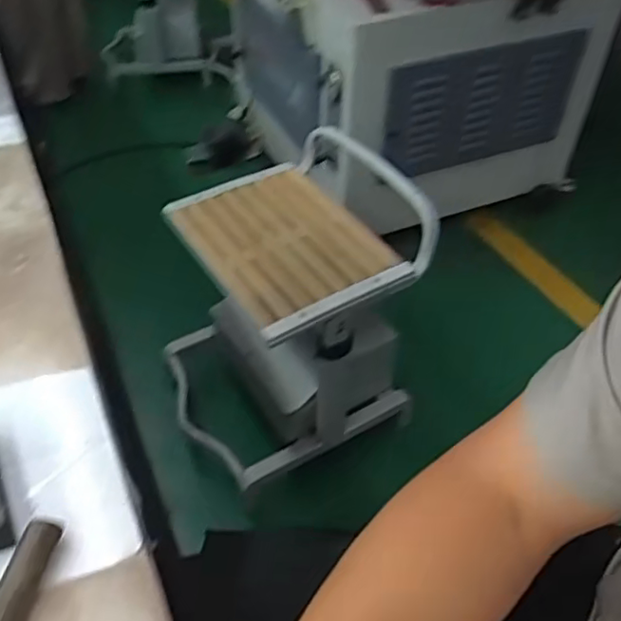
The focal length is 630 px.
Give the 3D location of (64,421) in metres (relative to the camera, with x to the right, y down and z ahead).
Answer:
(-0.193, 0.087, 0.489)

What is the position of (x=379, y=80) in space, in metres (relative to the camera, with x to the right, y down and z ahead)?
(0.153, -0.511, 1.375)

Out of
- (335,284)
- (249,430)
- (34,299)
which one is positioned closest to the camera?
(34,299)

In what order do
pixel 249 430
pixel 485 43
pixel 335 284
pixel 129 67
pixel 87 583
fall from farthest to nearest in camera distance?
1. pixel 129 67
2. pixel 485 43
3. pixel 249 430
4. pixel 335 284
5. pixel 87 583

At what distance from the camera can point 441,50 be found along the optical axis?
139.0cm

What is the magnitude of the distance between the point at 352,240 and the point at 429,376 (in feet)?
2.08

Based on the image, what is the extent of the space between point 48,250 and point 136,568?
340mm

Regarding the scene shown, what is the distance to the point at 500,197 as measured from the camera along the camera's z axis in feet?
6.02

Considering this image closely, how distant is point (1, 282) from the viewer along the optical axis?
1.912 feet

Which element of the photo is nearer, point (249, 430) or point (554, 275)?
point (249, 430)

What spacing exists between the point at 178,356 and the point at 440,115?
83.9 cm

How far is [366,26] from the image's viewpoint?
51.01 inches

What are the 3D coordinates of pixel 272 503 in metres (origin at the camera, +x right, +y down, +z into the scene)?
(-0.070, 0.355, 1.178)

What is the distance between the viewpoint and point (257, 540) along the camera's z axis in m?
0.58

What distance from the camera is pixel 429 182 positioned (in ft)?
5.37

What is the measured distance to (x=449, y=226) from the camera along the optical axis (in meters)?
1.77

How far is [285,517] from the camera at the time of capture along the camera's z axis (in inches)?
46.55

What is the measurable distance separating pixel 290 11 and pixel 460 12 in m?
0.37

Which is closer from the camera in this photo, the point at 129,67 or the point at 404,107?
the point at 404,107

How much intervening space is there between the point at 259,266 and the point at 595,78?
1171 mm

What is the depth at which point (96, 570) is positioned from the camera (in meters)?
0.41

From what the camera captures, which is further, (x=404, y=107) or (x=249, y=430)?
(x=404, y=107)

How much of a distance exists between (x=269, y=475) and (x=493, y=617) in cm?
80.7
